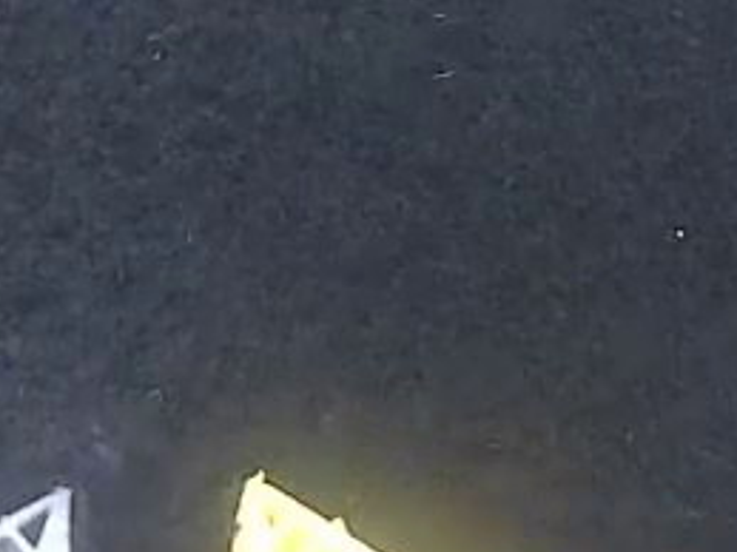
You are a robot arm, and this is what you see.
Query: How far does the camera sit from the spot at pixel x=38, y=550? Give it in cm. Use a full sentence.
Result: Relative to the camera, the spot at pixel x=38, y=550 sits at a depth of 11.9cm.
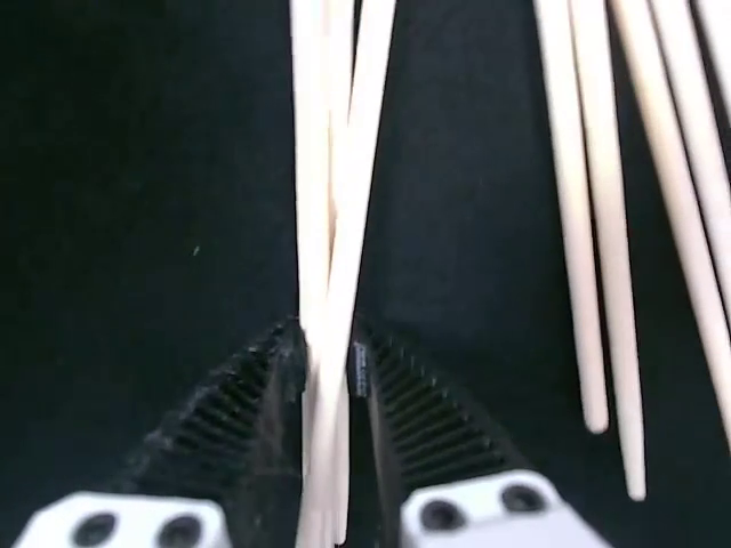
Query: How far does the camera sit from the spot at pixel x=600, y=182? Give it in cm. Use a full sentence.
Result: Relative to the camera, the spot at pixel x=600, y=182 sits at a depth of 11.7cm.
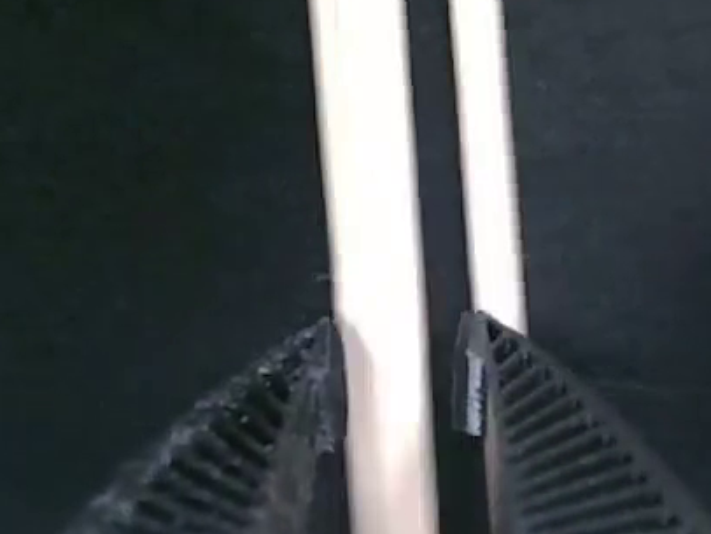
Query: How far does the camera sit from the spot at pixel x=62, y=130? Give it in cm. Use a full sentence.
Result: Relative to the camera, the spot at pixel x=62, y=130 sits at a depth of 12.5cm.
